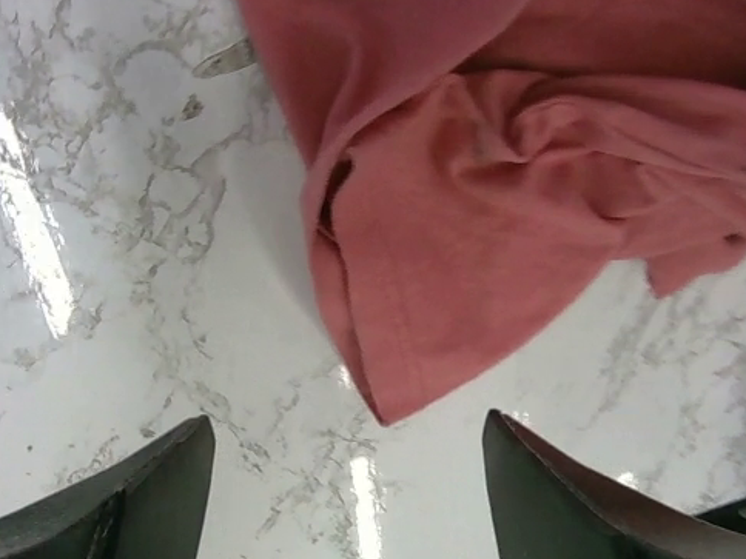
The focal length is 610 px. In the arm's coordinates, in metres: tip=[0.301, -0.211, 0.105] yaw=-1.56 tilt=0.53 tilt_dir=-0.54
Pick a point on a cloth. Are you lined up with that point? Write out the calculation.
Cloth: pixel (506, 137)
Going straight down, the gripper lands at: (273, 296)
Gap right in the image ≈ 0.078 m
Gap up in the image ≈ 0.060 m
Image right, in the arm's axes = (cos(yaw), sin(yaw)) = (cos(-1.56), sin(-1.56)) = (0.011, -1.000)
Image up, in the arm's axes = (-sin(yaw), cos(yaw)) = (1.000, 0.011)
Move = gap right * image right + gap up * image up = 0.078 * (0.011, -1.000) + 0.060 * (1.000, 0.011) = (0.061, -0.077) m
Goal = tip + move = (0.301, -0.211) + (0.061, -0.077) = (0.362, -0.288) m
Distance to move = sqrt(0.061^2 + (-0.077)^2) = 0.098 m
Lined up (within 0.02 m)? 0.098 >= 0.02, so no
